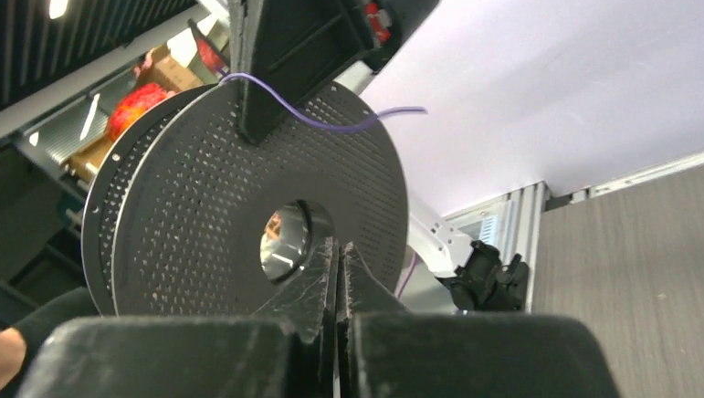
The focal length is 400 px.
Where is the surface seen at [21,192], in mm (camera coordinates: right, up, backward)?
(-2903, 60, -3391)

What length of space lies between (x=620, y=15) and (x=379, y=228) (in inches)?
21.74

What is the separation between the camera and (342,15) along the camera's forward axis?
0.199m

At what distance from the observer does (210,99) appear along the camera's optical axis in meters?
0.182

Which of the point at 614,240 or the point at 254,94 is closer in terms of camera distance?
the point at 254,94

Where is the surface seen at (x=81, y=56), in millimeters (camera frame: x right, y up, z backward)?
(-2270, 1200, -3250)

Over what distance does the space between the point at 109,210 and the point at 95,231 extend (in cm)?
1.3

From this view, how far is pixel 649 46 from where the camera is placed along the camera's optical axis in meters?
0.578

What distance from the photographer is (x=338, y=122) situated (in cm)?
23.5

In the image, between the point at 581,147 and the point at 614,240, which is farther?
the point at 581,147

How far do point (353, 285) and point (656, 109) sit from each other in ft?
2.445

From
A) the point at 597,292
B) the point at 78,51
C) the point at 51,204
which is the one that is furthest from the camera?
the point at 51,204

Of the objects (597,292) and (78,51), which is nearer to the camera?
(597,292)

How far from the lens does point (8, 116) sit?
2998 mm

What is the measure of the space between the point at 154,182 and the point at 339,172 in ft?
0.346

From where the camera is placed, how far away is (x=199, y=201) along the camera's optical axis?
0.604ft

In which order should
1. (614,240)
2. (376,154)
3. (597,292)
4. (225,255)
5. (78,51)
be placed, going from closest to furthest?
(225,255) → (376,154) → (597,292) → (614,240) → (78,51)

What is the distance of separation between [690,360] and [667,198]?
0.826ft

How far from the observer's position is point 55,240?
11.610 ft

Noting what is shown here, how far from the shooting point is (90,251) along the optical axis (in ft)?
0.676

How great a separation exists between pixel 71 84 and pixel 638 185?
156.36 inches

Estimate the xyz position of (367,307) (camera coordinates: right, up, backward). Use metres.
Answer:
(0.003, -0.022, -0.082)

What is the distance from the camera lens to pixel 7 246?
3311 millimetres
